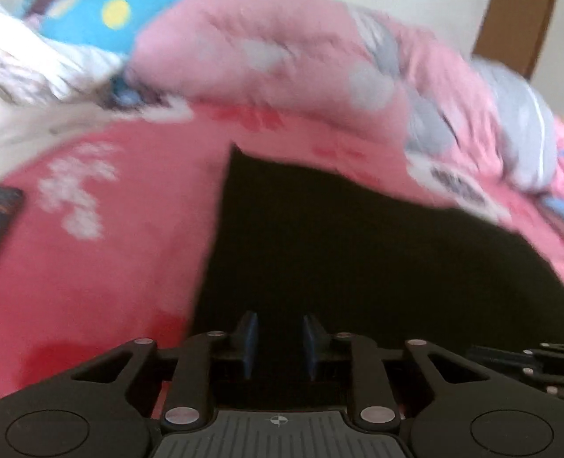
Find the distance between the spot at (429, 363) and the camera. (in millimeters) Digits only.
76
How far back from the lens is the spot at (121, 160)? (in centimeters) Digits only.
29.9
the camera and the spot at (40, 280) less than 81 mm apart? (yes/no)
No
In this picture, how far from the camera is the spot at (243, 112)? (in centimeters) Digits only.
53.1
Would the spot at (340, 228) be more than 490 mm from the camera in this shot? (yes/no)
No
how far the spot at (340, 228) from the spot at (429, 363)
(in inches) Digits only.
8.4
